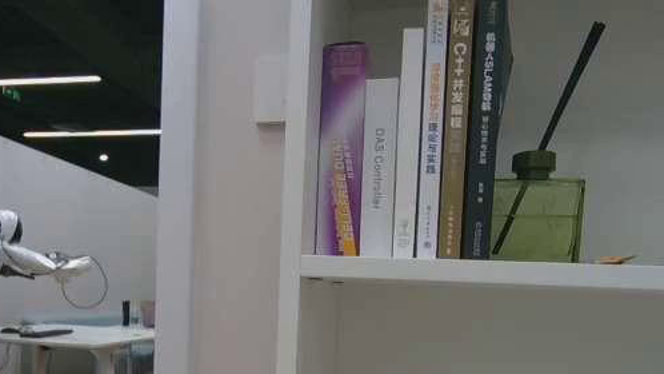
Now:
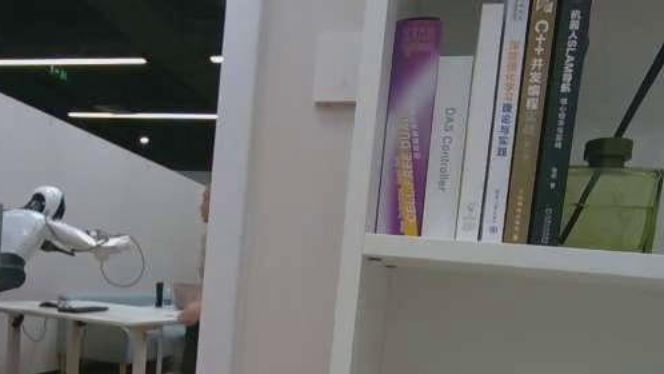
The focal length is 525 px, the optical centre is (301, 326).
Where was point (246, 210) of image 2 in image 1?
[194, 232]
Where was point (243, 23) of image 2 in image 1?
[181, 48]
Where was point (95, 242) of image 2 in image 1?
[55, 264]
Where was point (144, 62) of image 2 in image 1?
[99, 79]
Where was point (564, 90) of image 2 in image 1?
[485, 108]
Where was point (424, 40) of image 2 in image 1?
[351, 64]
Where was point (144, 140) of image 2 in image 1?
[104, 158]
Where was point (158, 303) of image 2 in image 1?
[124, 323]
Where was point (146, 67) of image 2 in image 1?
[101, 85]
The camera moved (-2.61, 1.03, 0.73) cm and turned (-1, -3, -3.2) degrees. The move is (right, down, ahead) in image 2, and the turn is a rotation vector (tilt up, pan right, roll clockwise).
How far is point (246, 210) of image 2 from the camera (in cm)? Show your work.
In image 1: (194, 232)
Lens distortion: small
Without the rotation = (194, 232) rotated by (1, 3, 3.2) degrees = (228, 218)
Shift in x = 228 - 246 = -18 px
Pixels from centre = 228 - 301 = -73 px
Depth = (focal length * move right - pixels from centre * move ahead) / shift = (525 * (-2.61) - (-73) * 0.73) / (-18) = (-1370.25 - (-53.29)) / (-18) = -1316.96 / (-18) = 73.2 cm
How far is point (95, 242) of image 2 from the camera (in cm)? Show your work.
In image 1: (55, 264)
Lens distortion: small
Without the rotation = (55, 264) rotated by (1, 3, 3.2) degrees = (91, 244)
Shift in x = 91 - 95 = -4 px, too small to triangulate
Depth by eye ~ 265.4 cm
